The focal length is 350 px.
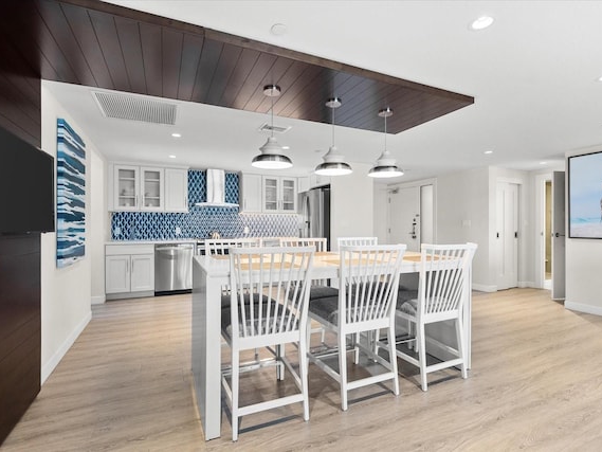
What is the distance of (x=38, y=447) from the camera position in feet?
6.01

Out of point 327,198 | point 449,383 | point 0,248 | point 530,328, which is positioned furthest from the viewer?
point 327,198

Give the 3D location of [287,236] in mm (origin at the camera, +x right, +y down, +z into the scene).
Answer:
(-271, 213, 7027)

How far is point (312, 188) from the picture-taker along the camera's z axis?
6.14m

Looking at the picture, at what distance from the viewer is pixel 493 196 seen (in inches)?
231

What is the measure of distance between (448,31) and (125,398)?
296 cm

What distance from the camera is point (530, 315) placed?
4.31 m

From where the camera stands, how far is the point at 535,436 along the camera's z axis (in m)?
1.87

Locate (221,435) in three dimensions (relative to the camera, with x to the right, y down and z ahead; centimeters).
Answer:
(-44, 116, 193)

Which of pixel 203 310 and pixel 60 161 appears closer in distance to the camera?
pixel 203 310

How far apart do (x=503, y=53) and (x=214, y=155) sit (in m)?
3.81

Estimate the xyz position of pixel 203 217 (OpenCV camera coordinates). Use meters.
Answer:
(-1.77, -0.16, 6.40)

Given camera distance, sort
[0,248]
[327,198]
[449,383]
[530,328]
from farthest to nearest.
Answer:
[327,198]
[530,328]
[449,383]
[0,248]

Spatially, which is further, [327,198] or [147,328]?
[327,198]

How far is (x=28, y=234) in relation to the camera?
218 cm

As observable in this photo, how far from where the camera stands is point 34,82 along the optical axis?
7.55ft

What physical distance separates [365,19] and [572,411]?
261cm

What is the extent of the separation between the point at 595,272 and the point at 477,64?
392 centimetres

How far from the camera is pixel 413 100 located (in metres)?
2.66

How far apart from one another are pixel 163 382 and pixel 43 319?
1.01m

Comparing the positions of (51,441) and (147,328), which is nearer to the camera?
(51,441)

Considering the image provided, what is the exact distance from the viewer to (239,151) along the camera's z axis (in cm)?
474

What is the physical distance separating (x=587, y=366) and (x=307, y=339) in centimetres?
236
